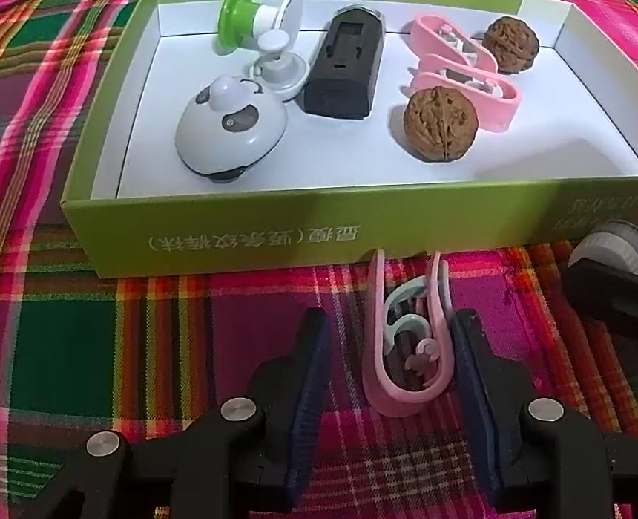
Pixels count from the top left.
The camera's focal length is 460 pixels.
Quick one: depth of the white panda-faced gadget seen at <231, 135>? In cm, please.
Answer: Roughly 14.4 centimetres from the viewpoint.
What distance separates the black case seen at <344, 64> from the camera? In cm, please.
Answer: I'd say 16.9 centimetres.
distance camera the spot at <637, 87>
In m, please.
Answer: 0.175 metres.
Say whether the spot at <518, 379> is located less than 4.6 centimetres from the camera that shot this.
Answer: No
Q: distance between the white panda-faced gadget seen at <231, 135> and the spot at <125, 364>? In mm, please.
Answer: Close to 79 millimetres.
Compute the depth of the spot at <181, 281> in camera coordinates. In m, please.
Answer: 0.136 metres, roughly.
